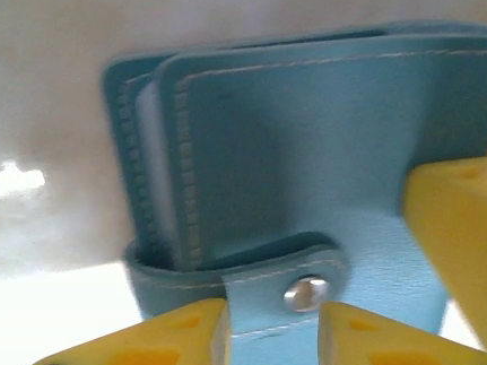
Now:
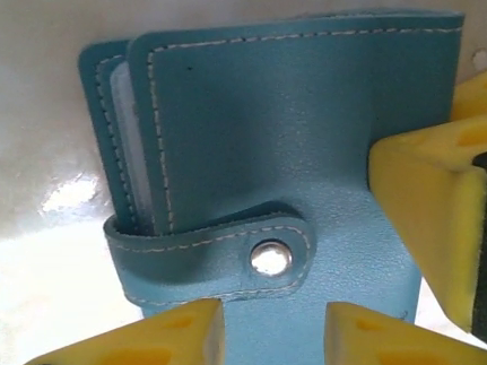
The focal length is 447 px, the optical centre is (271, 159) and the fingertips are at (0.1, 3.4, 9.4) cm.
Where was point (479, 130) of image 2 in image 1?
out of view
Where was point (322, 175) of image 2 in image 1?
[358, 203]
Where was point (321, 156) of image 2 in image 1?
[358, 183]
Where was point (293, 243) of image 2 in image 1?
[329, 273]
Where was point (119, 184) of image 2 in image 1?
[140, 212]
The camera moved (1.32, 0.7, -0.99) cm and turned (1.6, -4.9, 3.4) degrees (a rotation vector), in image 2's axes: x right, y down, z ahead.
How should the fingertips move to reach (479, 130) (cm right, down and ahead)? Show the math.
Same point in image 1: out of view, so can't triangulate
Estimated depth: about 8.5 cm
Right of the camera = (x - centre x) * depth / focal length = (479 - 271) * 8.5 / 447 = 4.0 cm
Down from the camera = (y - centre y) * depth / focal length = (130 - 159) * 8.5 / 447 = -0.6 cm
Offset = (right, down, depth) - fingertips = (4.0, -0.6, 8.5) - (0.1, 3.4, 9.4) = (3.9, -4.0, -0.9) cm
Between the fingers? no
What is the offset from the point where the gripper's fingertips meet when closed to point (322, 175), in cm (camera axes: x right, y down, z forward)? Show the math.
Same point in image 1: (358, 203)
Lens distortion: small
Without the rotation = (358, 203) rotated by (-1.6, 4.9, -3.4) degrees = (402, 210)
Shift in x = 402 - 322 = 80 px
Pixels from centre = 402 - 271 = 131 px
Depth = (focal length * move right - pixels from centre * move ahead) / shift = (447 * 1.32 - 131 * (-0.99)) / 80 = (590.04 - (-129.69)) / 80 = 719.73 / 80 = 9.0 cm
Right of the camera = (x - centre x) * depth / focal length = (322 - 271) * 9.0 / 447 = 1.0 cm
Down from the camera = (y - centre y) * depth / focal length = (175 - 159) * 9.0 / 447 = 0.3 cm
Offset = (right, down, depth) - fingertips = (1.0, 0.3, 9.0) - (0.1, 3.4, 9.4) = (0.9, -3.1, -0.4) cm
Between the fingers? no
